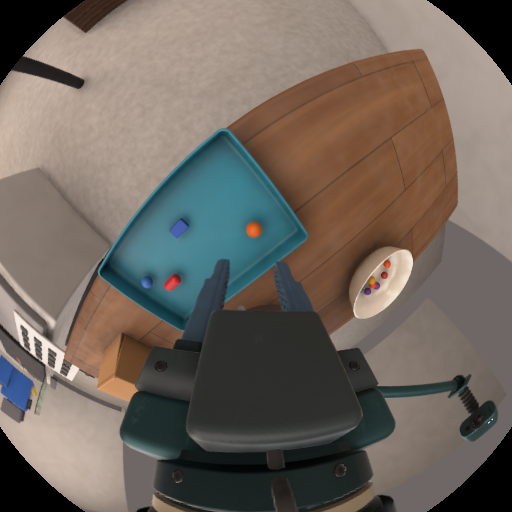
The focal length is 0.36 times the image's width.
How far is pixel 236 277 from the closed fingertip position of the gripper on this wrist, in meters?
0.079

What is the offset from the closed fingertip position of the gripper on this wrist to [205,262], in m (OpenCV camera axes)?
(-0.058, -0.004, 0.054)

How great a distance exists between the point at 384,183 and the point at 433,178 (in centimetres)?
18.3

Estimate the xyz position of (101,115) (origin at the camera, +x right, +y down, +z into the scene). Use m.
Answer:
(-0.843, -0.767, 0.543)

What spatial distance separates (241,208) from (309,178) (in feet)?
0.288

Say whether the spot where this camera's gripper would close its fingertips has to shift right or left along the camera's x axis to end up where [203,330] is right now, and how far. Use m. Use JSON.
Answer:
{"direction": "left", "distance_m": 0.021}

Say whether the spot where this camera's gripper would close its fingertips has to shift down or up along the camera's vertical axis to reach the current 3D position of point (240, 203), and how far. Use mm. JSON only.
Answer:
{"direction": "up", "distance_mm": 68}

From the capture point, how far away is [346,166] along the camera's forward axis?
0.652ft

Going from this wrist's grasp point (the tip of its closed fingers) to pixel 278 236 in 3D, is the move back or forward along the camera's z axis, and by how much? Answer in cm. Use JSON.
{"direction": "forward", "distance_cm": 5.8}

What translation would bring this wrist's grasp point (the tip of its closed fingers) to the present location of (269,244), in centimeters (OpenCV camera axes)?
(2.0, -2.6, 6.1)

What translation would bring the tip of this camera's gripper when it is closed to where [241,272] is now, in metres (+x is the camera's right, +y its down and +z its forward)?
(-0.015, 0.010, 0.072)

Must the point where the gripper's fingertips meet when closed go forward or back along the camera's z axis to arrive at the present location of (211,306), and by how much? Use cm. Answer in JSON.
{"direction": "back", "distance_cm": 7.0}

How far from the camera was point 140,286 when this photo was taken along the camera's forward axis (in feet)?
0.712

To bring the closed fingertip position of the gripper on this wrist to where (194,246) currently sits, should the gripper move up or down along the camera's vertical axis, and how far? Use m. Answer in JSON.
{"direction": "up", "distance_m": 0.023}

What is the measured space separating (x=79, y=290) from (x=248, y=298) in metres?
1.016

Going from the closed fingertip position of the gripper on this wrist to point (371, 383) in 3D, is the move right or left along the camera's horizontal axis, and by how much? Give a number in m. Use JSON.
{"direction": "right", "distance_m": 0.043}

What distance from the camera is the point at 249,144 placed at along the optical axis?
16.7 centimetres

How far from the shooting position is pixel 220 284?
122mm

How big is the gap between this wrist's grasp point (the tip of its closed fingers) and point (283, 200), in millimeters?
75

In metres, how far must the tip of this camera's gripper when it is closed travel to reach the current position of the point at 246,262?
0.067
